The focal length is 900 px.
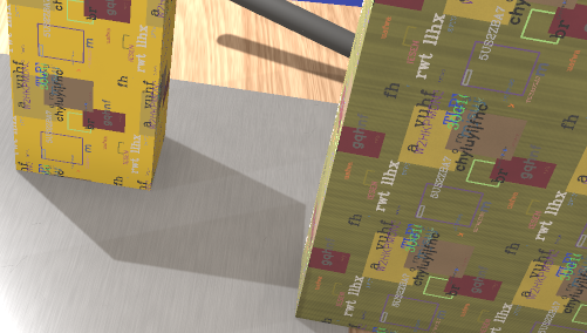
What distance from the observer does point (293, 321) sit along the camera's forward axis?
23.12 inches

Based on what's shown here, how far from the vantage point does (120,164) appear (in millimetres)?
647

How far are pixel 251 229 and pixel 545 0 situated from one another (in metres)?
0.288

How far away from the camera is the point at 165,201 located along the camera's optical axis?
656 mm

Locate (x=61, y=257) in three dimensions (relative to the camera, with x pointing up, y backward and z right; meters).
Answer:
(-0.061, -0.596, -0.157)

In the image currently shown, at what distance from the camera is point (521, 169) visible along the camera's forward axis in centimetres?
49.8

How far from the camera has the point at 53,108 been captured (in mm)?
617

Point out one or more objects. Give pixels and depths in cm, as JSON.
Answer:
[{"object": "box", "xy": [90, 55], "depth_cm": 58.9}]

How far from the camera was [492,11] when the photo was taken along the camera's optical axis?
440 mm

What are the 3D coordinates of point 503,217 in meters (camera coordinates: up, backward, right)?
(-0.029, -0.520, 0.119)

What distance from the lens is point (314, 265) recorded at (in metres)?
0.558

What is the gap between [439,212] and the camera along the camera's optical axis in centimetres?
52.2
